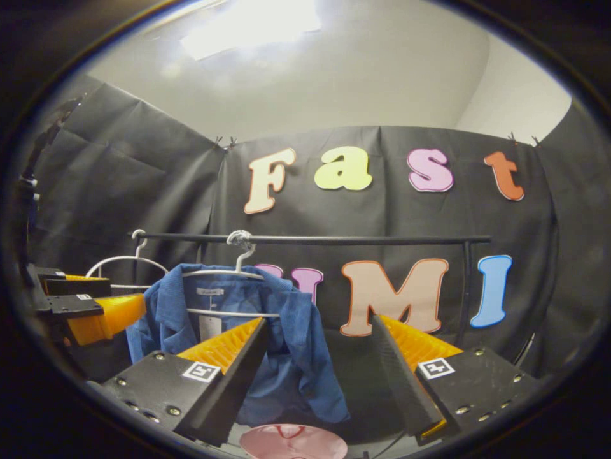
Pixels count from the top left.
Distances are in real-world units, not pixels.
Straight-line distance, pixel 293,337 to pixel 184,251: 73.2 centimetres.
The distance separating pixel 422,272 and pixel 422,99 is roughly 112.4 centimetres.
Comparing how far pixel 422,272 and pixel 422,99 are from the camera, the farther is pixel 422,99.
From the viewpoint of this photo, pixel 485,165 is 61.6 centimetres away.
The real-world distance between pixel 459,140 and pixel 458,201 is approximately 43.4 centimetres.
The distance from the camera to pixel 184,251 exceeds that to pixel 458,201 by 19.0 centimetres.
